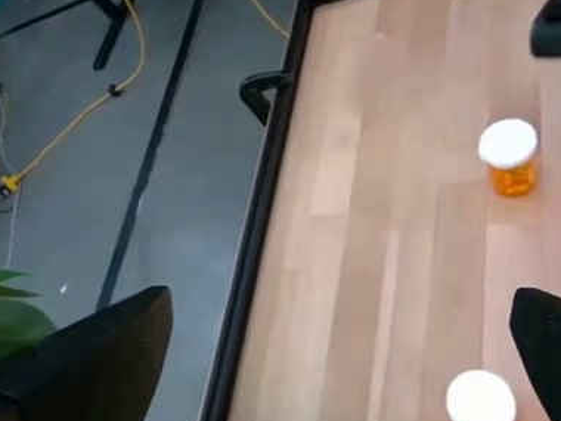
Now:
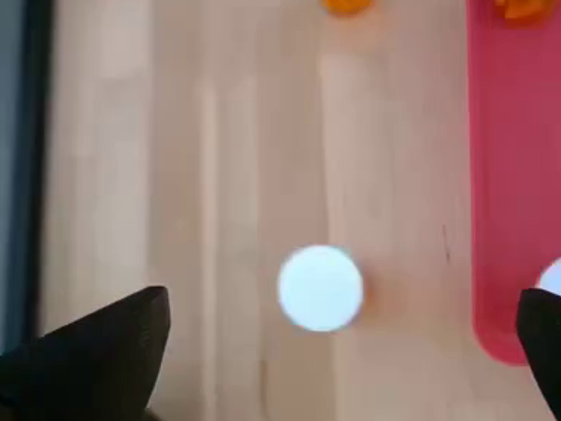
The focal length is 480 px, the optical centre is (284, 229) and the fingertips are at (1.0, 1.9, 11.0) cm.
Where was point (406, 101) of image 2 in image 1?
[558, 266]
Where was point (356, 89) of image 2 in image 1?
[515, 252]
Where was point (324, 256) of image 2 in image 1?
[487, 379]
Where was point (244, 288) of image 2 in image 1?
[405, 392]
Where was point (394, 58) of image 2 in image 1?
[550, 231]
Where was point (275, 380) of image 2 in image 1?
out of view
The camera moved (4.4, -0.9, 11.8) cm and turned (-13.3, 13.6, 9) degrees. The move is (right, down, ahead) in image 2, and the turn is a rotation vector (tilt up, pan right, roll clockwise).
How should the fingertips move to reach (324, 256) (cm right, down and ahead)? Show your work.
In image 1: (487, 379)
Lens distortion: small
Corrected for the turn = (487, 379) rotated by (13.3, -13.6, -9) degrees = (368, 236)
Disparity in x = 368 − 324 = 44 px
Pixels from centre = 368 − 284 = 84 px
Depth = (focal length × move right − pixels from centre × move ahead) ÷ disparity = (480 × 4.4 − 84 × 11.8) ÷ 44 = (2112 − 991.2) ÷ 44 = 1120.8 ÷ 44 = 25.5 cm
Right of the camera = (x − centre x) × depth ÷ focal length = (324 − 284) × 25.5 ÷ 480 = 2.1 cm
Down from the camera = (y − centre y) × depth ÷ focal length = (256 − 229) × 25.5 ÷ 480 = 1.4 cm
Offset = (right, down, depth) − fingertips = (2.1, 1.4, 25.5) − (1.0, 1.9, 11.0) = (1.1, -0.5, 14.5) cm
Between the fingers? no
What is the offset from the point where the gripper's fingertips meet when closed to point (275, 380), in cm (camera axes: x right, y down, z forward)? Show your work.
In image 1: out of view, so can't triangulate
Depth ≈ 31.5 cm
Right of the camera = (x − centre x) × depth ÷ focal length = (275 − 284) × 31.5 ÷ 480 = -0.6 cm
Down from the camera = (y − centre y) × depth ÷ focal length = (380 − 229) × 31.5 ÷ 480 = 9.9 cm
Offset = (right, down, depth) − fingertips = (-0.6, 9.9, 31.5) − (1.0, 1.9, 11.0) = (-1.6, 8.0, 20.5) cm
Between the fingers? no
